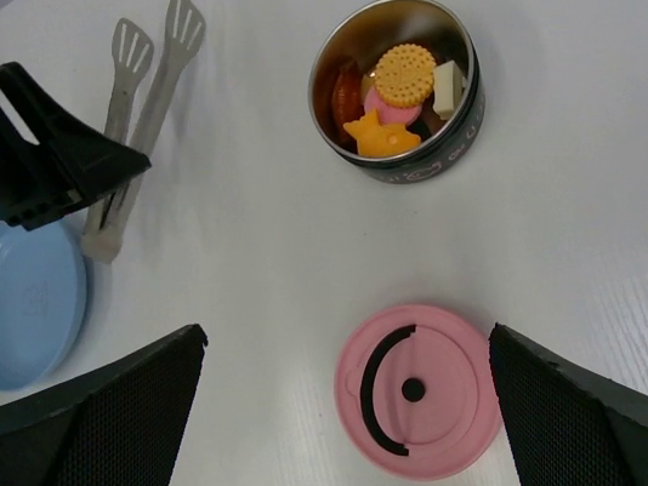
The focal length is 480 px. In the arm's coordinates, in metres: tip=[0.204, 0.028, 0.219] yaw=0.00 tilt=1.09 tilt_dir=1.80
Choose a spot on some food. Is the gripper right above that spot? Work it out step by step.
Food: at (391, 90)
Going straight down, the gripper lands at: (459, 339)
Error right in the picture: about -0.038 m
Error up in the picture: about 0.179 m
Picture right, in the arm's axes = (cos(yaw), sin(yaw)) = (cos(0.00), sin(0.00)) = (1.000, 0.000)
Picture up, in the arm's axes = (-sin(yaw), cos(yaw)) = (0.000, 1.000)
Move = error right * picture right + error up * picture up = -0.038 * (1.000, 0.000) + 0.179 * (0.000, 1.000) = (-0.038, 0.179) m
Target = tip + move = (0.204, 0.028) + (-0.038, 0.179) = (0.166, 0.207) m
Length of the move = sqrt((-0.038)^2 + 0.179^2) = 0.183 m
Lined up (within 0.02 m)? 0.183 >= 0.02, so no
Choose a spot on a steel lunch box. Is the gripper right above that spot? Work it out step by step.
Steel lunch box: at (438, 164)
Going straight down, the gripper lands at: (459, 339)
Error right in the picture: about -0.008 m
Error up in the picture: about 0.124 m
Picture right, in the arm's axes = (cos(yaw), sin(yaw)) = (cos(0.00), sin(0.00)) = (1.000, 0.000)
Picture up, in the arm's axes = (-sin(yaw), cos(yaw)) = (0.000, 1.000)
Move = error right * picture right + error up * picture up = -0.008 * (1.000, 0.000) + 0.124 * (0.000, 1.000) = (-0.008, 0.124) m
Target = tip + move = (0.204, 0.028) + (-0.008, 0.124) = (0.196, 0.152) m
Length of the move = sqrt((-0.008)^2 + 0.124^2) = 0.124 m
Lined up (within 0.02 m)? 0.124 >= 0.02, so no
